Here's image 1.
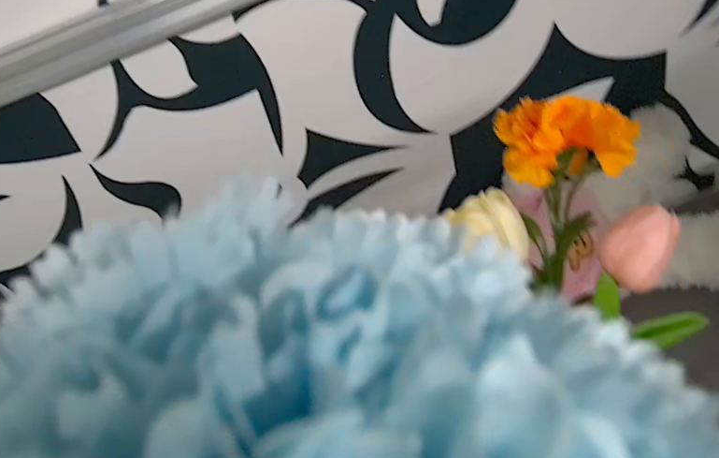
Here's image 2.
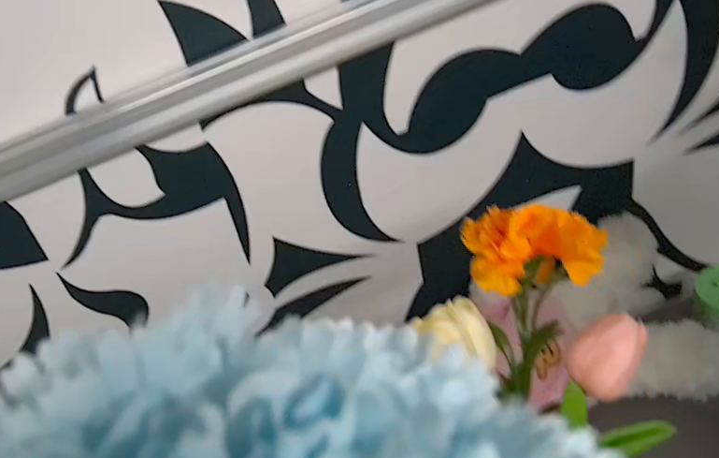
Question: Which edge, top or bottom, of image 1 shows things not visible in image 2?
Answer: Bottom

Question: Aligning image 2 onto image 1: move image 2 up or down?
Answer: Up

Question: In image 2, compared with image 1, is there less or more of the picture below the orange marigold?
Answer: Less

